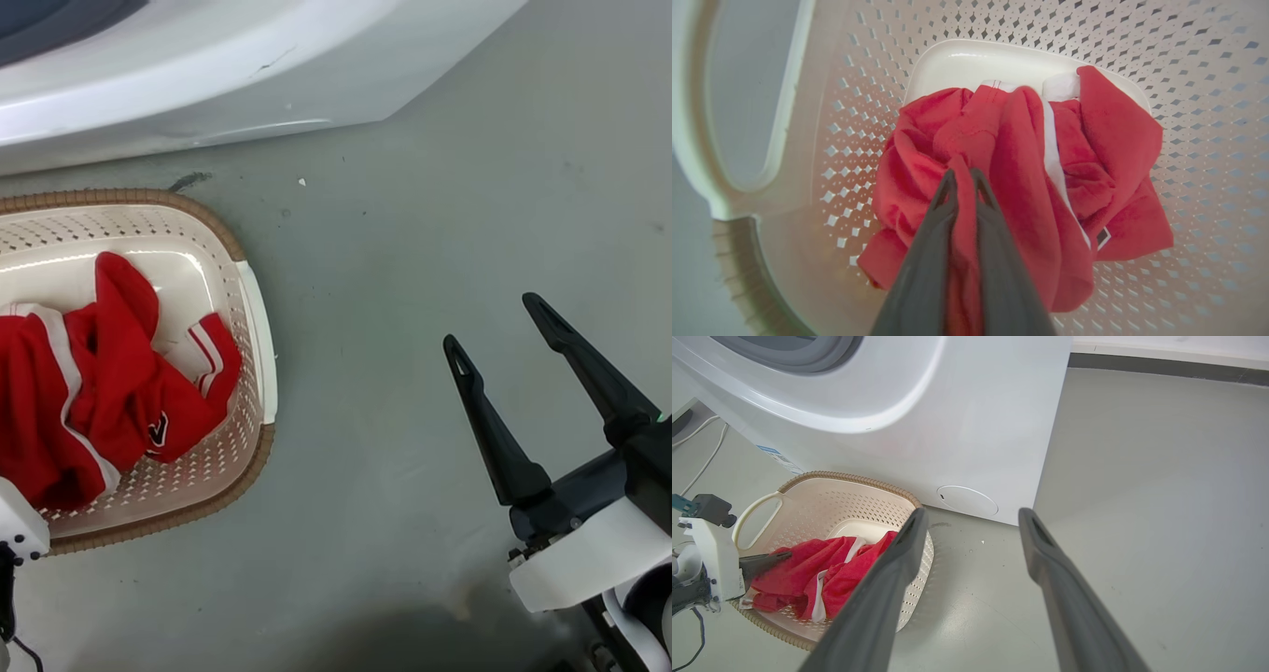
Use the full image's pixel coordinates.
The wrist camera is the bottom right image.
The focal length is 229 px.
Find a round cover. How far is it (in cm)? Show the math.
Position in the image: (967, 499)
Edges: (936, 494), (998, 508)
Apparent size = √((998 − 936)² + (508 − 494)²) = 64 px
Real size ≈ 11.9 cm
Distance = focal length × real size / apparent size = 229 × 11.9 / 64 = 42.6 cm
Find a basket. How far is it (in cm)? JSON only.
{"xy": [858, 509], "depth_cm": 50.7}
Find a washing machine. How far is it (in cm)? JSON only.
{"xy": [952, 420], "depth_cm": 25.8}
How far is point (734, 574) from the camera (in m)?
0.252
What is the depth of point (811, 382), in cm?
30.6
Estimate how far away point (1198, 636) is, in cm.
34.8
